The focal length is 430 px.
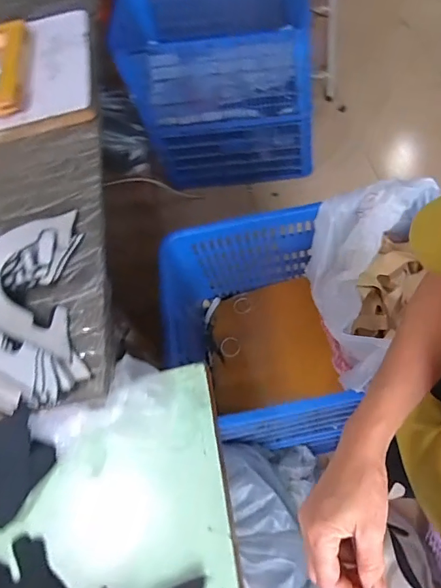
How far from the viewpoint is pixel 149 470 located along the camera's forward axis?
0.560m

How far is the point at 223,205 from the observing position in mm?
1675

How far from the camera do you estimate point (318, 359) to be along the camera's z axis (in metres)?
1.036

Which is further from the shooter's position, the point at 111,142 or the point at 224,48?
the point at 111,142

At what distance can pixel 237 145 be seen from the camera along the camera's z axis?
152.8 cm

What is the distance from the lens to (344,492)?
0.341 metres

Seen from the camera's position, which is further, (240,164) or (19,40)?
(240,164)

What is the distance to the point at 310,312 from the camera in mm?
1067

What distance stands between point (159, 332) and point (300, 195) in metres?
0.858

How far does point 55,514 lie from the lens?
1.846 feet

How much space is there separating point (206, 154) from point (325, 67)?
64.8cm

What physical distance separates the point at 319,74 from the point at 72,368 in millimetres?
1592

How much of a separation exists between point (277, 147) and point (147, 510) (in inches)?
50.73

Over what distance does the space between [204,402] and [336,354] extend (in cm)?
41.5

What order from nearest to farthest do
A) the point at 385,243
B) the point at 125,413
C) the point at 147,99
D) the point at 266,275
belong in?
1. the point at 125,413
2. the point at 385,243
3. the point at 266,275
4. the point at 147,99

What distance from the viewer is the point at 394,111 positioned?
181.5 cm

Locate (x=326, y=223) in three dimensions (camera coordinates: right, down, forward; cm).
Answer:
(23.2, -15.4, 89.8)

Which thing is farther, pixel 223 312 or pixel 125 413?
pixel 223 312

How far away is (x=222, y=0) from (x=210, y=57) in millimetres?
294

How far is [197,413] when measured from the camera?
0.577 metres

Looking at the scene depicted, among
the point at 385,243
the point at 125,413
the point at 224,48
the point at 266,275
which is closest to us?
the point at 125,413

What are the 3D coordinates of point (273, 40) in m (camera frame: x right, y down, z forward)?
(0.159, -0.732, 1.213)

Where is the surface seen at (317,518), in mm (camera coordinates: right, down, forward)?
(80, 179, 341)
